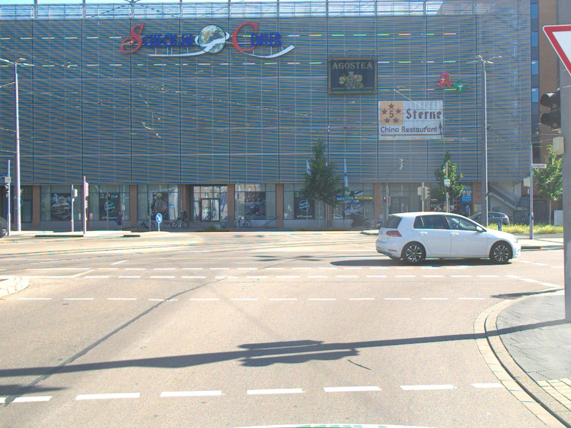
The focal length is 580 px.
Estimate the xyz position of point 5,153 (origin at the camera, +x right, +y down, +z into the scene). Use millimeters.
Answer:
(-30605, -6355, 64445)

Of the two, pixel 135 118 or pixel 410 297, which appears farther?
pixel 135 118

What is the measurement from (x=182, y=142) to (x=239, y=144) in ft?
20.8

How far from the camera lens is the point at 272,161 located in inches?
2470

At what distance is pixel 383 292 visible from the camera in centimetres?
1089

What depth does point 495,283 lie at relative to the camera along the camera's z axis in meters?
12.2

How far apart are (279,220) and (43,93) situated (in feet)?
108

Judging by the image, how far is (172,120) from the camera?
208 ft

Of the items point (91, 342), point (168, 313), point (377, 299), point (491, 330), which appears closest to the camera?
point (91, 342)

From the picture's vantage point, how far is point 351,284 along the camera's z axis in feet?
39.2

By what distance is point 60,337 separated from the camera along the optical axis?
276 inches

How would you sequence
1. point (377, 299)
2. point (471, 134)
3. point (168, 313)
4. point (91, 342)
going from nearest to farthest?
1. point (91, 342)
2. point (168, 313)
3. point (377, 299)
4. point (471, 134)

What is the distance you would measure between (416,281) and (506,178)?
55633 millimetres

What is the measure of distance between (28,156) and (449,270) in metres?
59.9

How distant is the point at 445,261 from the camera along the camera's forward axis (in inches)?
652

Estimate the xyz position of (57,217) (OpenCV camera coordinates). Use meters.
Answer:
(-25.04, 0.33, 64.68)

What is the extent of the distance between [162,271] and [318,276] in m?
3.76

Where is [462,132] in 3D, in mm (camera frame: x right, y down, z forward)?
(19298, -8433, 61889)

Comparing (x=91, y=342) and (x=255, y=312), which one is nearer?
(x=91, y=342)

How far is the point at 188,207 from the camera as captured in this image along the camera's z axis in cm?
6500

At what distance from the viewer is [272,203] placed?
2495 inches

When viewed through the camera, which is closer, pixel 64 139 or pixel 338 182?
pixel 338 182

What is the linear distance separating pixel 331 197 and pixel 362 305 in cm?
5377
